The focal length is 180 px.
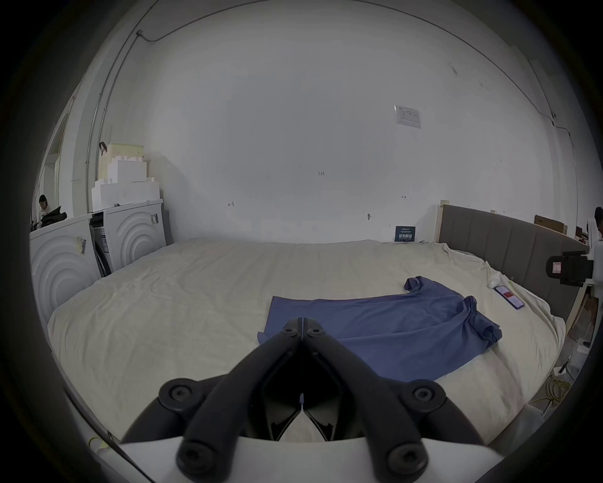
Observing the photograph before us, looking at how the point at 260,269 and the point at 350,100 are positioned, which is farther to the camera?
the point at 350,100

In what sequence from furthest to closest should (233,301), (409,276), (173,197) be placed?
(173,197), (409,276), (233,301)

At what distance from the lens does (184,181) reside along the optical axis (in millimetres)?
1163

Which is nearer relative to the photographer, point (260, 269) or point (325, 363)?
point (325, 363)

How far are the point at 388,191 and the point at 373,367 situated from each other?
1135 millimetres

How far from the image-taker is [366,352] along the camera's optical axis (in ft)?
1.04

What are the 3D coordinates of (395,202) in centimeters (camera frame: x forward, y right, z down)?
(113.7, 66.1, -28.4)

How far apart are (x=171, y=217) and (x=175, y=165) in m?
0.44

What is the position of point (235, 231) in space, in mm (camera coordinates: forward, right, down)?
(1245, -489, -74)

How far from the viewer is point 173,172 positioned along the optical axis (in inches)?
44.98

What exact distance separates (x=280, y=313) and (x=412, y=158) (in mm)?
1310

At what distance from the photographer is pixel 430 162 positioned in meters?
1.03

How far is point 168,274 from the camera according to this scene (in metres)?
0.63

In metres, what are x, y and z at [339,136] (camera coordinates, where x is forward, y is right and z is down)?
(1.041, 0.250, -0.709)

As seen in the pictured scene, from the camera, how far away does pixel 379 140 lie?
1029 millimetres

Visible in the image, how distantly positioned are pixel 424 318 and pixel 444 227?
38.24 inches

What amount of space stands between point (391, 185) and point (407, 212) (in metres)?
0.24

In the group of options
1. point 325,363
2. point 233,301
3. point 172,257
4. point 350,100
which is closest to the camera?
point 325,363

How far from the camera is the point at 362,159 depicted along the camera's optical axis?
3.529 feet

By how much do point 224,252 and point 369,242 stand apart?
0.91 meters

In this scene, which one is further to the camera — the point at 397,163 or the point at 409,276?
the point at 397,163

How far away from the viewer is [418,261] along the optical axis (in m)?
0.78

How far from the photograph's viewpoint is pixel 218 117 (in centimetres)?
102.2
